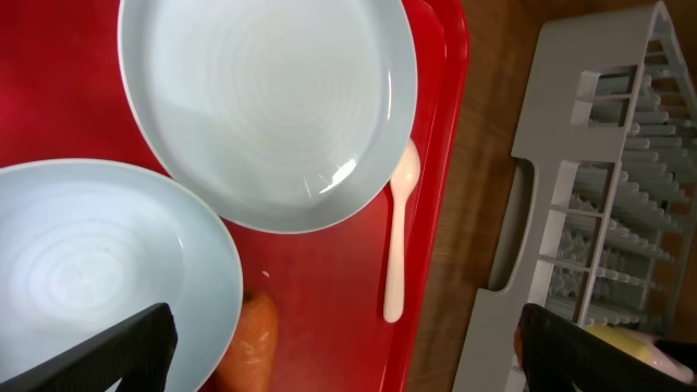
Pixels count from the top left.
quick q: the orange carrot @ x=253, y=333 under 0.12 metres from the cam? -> No
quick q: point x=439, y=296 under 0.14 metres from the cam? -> No
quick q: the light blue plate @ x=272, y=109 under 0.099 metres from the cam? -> No
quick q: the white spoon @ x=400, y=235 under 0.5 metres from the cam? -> Yes
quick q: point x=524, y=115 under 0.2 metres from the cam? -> No
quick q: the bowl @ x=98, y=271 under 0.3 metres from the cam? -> Yes
